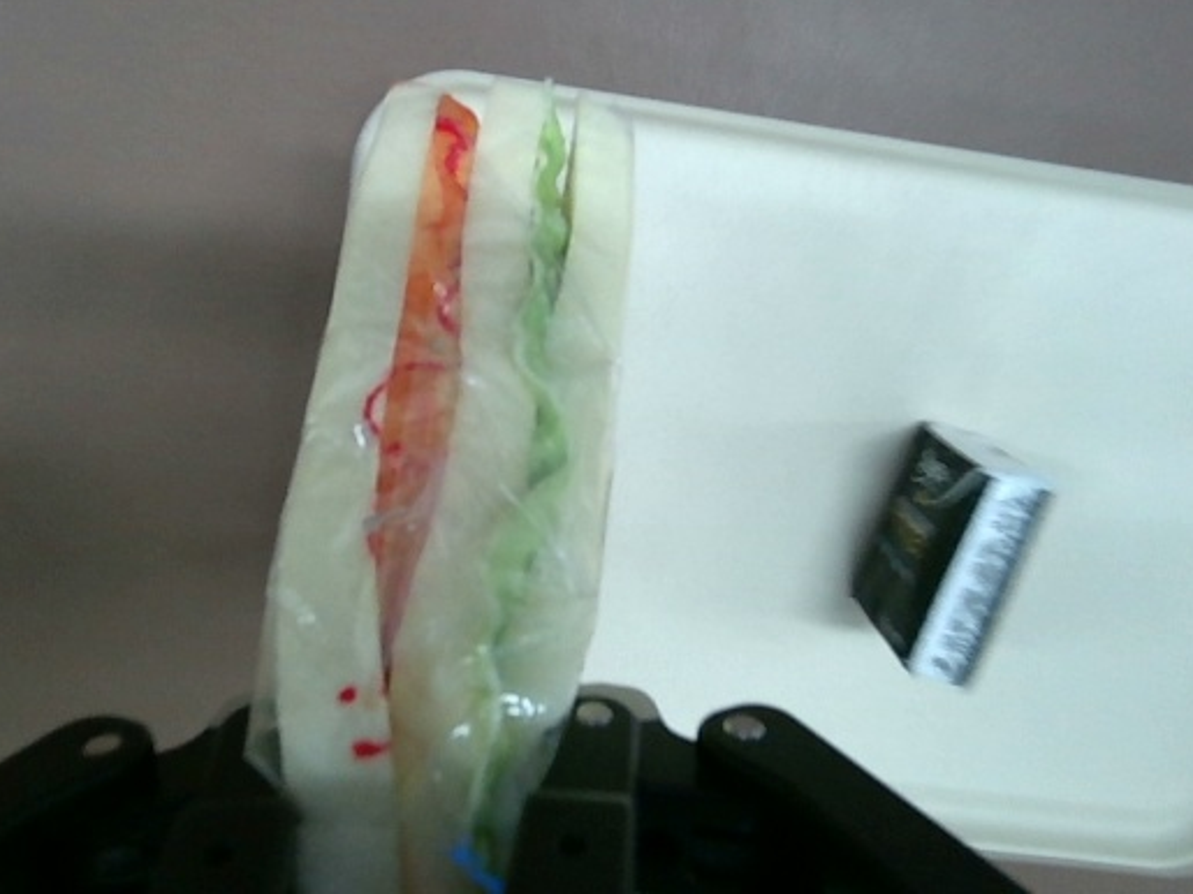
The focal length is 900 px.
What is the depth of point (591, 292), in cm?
12.6
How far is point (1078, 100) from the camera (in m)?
0.306
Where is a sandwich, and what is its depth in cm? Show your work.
Position in the image: (455, 501)
Opposite edges: (296, 468), (608, 511)
Span in the image = √((608 - 296)² + (511 - 468)²) = 315 px
Physical span ≈ 4.1 cm
Distance from the camera = focal length · physical span / span in the image = 900 · 4.1 / 315 = 11.7 cm
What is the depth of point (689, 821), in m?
0.105
